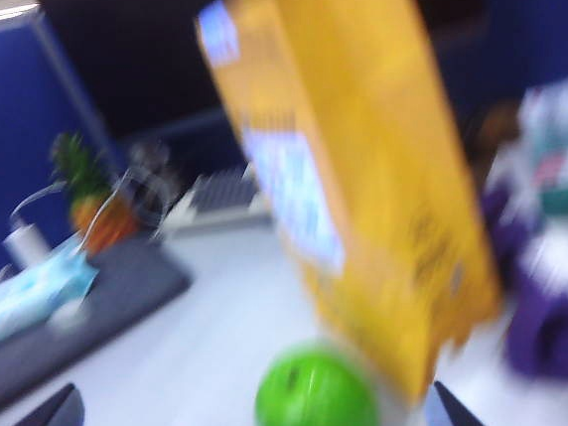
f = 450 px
The Euclidean distance from the gripper fingertips to the bag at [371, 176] is 20 centimetres.
The straight-line distance between the gripper tips and the apple is 20 centimetres.
